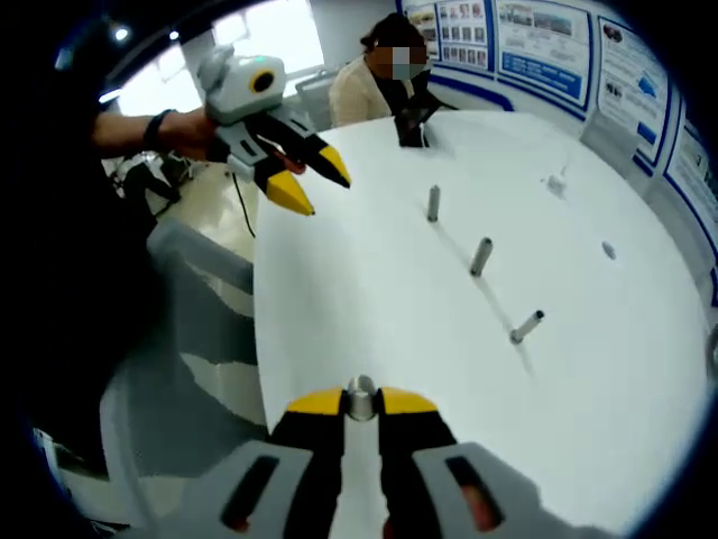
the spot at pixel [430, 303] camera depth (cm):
25.8
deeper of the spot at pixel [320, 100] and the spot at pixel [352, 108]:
spot at pixel [320, 100]
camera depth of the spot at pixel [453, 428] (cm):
17.9
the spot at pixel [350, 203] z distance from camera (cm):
38.1
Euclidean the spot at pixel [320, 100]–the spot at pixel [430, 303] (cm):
102.5
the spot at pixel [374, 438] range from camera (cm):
18.6
